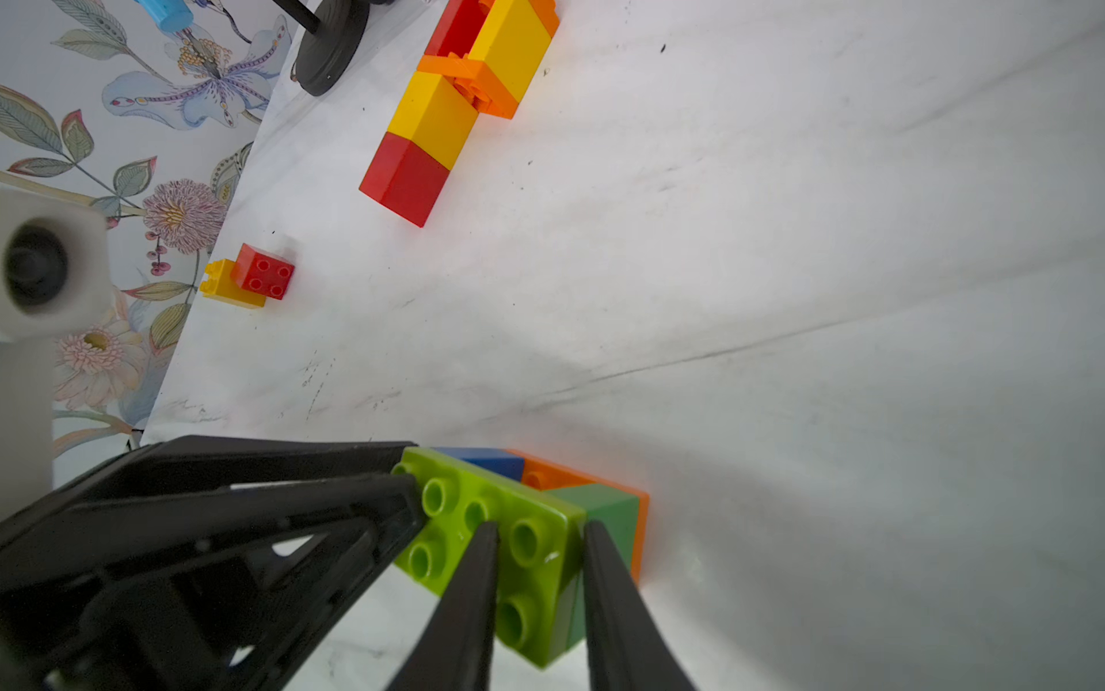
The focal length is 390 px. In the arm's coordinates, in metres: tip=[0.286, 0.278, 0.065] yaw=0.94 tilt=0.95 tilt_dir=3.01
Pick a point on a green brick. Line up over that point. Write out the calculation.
Green brick: at (469, 495)
Where the gripper would land: (542, 551)
Error right in the picture ~ -0.017 m
Error up in the picture ~ 0.012 m
Picture right, in the arm's axes = (cos(yaw), sin(yaw)) = (cos(0.94), sin(0.94)) = (0.590, 0.808)
Picture up, in the arm's axes = (-sin(yaw), cos(yaw)) = (-0.808, 0.590)
Move = error right * picture right + error up * picture up = -0.017 * (0.590, 0.808) + 0.012 * (-0.808, 0.590) = (-0.020, -0.007) m
Goal = tip + move = (0.286, 0.278) + (-0.020, -0.007) = (0.266, 0.271) m
Length of the move = sqrt((-0.020)**2 + (-0.007)**2) = 0.021 m
Lined up already (within 0.02 m)? 0.021 >= 0.02, so no
